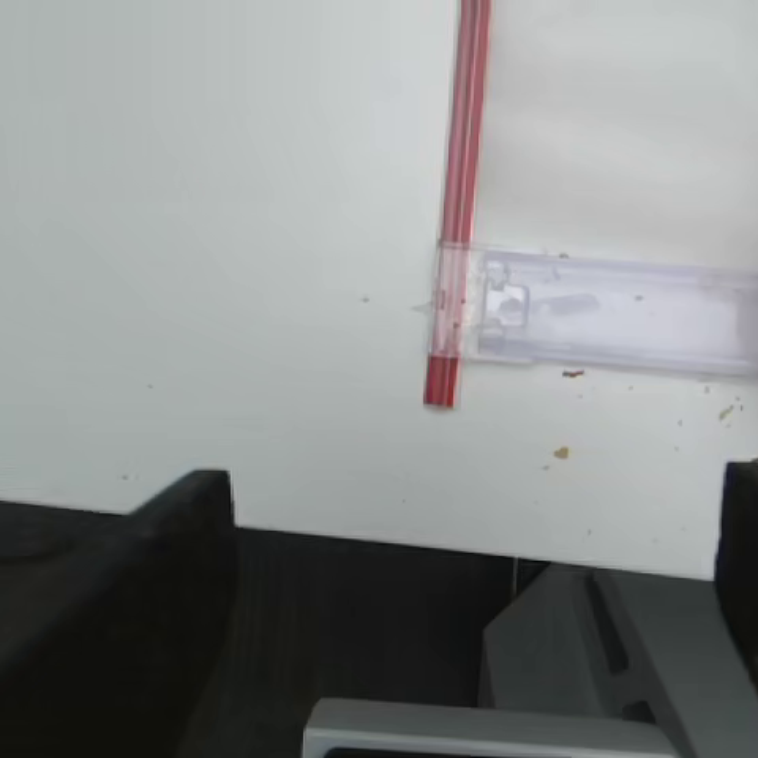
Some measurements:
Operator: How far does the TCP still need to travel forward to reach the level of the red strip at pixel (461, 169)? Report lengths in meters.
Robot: 0.163
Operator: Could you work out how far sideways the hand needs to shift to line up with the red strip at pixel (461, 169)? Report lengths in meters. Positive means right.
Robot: -0.003
